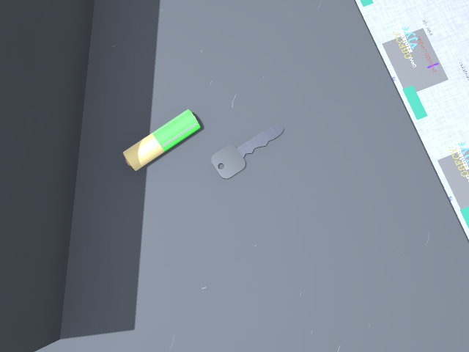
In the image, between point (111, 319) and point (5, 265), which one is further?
point (111, 319)

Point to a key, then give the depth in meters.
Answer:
(237,155), 0.301 meters

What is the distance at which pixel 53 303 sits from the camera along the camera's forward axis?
27.4 centimetres

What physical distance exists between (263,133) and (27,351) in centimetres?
18.3

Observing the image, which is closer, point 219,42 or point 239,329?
point 239,329

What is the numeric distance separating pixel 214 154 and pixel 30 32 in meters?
0.126

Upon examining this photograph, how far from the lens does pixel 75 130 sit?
296 mm

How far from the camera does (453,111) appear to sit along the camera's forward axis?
123.3 cm

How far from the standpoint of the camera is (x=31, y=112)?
9.21 inches

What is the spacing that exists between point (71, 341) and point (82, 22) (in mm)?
200

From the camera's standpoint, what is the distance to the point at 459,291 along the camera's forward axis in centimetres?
28.9

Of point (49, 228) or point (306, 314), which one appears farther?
point (306, 314)

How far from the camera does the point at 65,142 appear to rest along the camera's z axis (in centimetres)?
28.1

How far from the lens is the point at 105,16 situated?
0.320 meters

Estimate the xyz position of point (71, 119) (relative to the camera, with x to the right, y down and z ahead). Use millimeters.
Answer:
(-101, -35, 289)

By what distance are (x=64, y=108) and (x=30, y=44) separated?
0.176 ft

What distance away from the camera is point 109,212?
0.298 metres

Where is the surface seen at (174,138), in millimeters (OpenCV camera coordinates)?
(-38, -24, 293)
